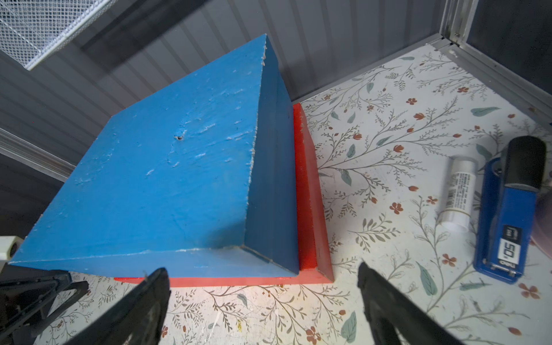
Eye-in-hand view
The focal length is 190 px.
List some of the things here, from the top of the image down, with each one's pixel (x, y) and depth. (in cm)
1. blue box lid: [167, 182]; 17.2 cm
2. white glue stick: [455, 217]; 24.2 cm
3. red box: [315, 265]; 19.7 cm

